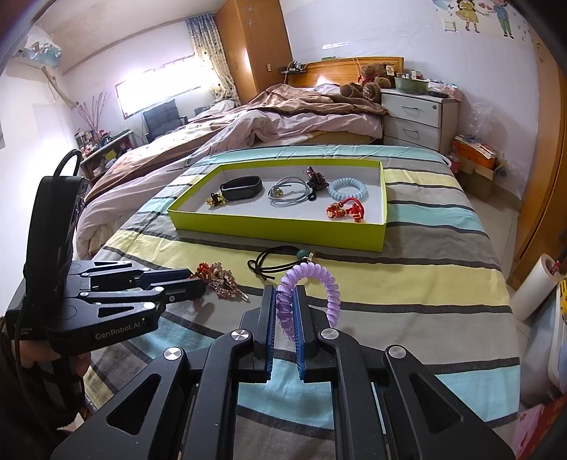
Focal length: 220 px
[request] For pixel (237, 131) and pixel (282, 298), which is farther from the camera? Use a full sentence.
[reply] Of pixel (237, 131) and pixel (282, 298), the more remote from the camera is pixel (237, 131).
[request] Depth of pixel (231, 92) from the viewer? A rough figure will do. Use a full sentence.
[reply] The camera sees pixel (231, 92) at a depth of 237 centimeters.
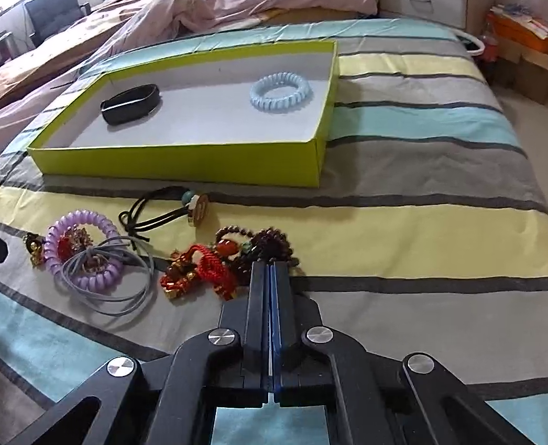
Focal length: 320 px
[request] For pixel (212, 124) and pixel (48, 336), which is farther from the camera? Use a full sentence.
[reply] Of pixel (212, 124) and pixel (48, 336), the more remote from the camera is pixel (212, 124).
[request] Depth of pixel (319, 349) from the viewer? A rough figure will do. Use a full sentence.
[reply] The camera sees pixel (319, 349) at a depth of 8 centimeters.
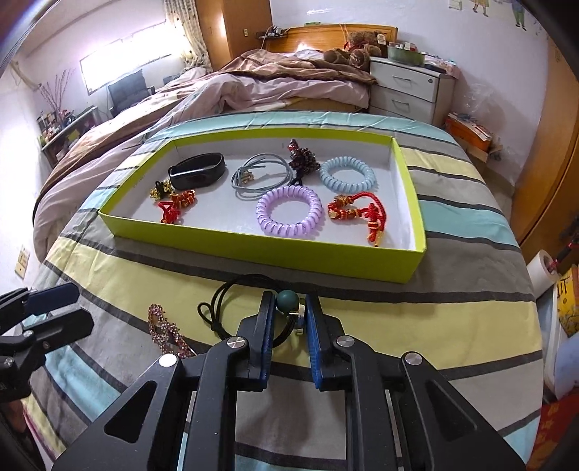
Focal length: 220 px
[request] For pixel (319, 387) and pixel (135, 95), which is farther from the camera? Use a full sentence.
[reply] Of pixel (319, 387) and pixel (135, 95), the more remote from the camera is pixel (135, 95).
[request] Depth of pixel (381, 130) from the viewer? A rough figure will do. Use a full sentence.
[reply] The camera sees pixel (381, 130) at a depth of 27 centimeters.
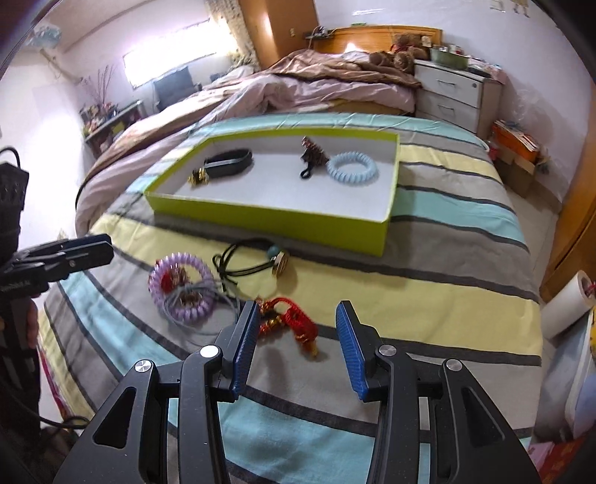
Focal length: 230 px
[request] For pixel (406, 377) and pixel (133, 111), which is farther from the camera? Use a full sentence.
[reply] Of pixel (406, 377) and pixel (133, 111), the more remote from the camera is pixel (133, 111).
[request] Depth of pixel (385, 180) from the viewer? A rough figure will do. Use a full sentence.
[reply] The camera sees pixel (385, 180) at a depth of 21 centimeters.
